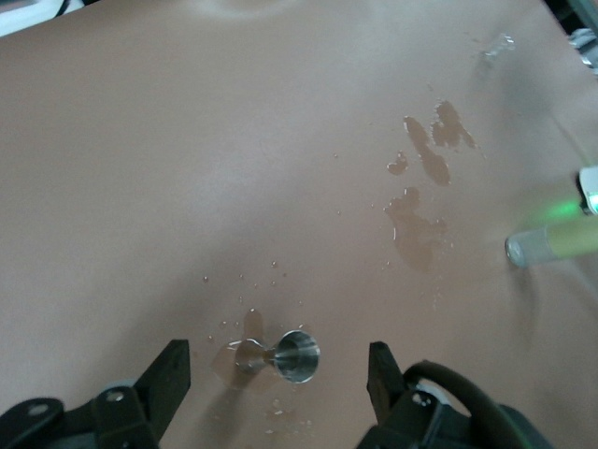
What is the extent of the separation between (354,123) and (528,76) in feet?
2.69

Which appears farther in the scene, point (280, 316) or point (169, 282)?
point (280, 316)

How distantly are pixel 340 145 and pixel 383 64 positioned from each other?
263 mm

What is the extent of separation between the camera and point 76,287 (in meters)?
0.37

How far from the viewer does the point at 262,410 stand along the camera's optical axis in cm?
42.9

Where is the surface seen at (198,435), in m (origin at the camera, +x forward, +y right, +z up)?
(0.388, -0.112, -0.223)

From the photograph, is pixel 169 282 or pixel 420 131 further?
pixel 420 131

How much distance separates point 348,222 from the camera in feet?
1.91

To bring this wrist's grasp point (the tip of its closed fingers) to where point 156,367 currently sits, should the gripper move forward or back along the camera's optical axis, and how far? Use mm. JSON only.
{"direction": "back", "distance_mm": 35}

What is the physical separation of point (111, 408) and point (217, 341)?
0.34 meters

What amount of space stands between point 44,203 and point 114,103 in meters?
0.15

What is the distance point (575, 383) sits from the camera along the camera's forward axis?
76.4cm

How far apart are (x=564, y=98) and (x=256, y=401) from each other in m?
1.39

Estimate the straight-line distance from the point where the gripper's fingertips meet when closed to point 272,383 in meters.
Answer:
0.31

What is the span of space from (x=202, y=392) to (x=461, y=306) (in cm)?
47.7

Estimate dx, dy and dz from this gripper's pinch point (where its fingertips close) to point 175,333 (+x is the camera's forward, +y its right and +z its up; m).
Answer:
(0.242, -0.132, -0.056)

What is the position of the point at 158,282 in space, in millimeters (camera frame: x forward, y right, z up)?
(412, -164, -62)

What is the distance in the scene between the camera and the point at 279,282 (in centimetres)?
48.9

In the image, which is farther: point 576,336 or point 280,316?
point 576,336

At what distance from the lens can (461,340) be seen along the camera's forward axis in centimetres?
63.1

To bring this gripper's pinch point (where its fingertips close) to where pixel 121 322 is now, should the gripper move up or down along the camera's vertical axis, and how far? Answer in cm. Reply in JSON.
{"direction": "down", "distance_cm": 3.7}

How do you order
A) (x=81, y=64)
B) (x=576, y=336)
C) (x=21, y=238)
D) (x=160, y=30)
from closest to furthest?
(x=21, y=238) < (x=81, y=64) < (x=160, y=30) < (x=576, y=336)

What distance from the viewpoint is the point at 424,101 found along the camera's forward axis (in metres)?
0.79

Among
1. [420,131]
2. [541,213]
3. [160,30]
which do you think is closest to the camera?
[160,30]

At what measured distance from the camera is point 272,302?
475 millimetres

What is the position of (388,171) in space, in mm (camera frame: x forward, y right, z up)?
(663, 158, 104)

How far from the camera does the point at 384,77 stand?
2.431 ft
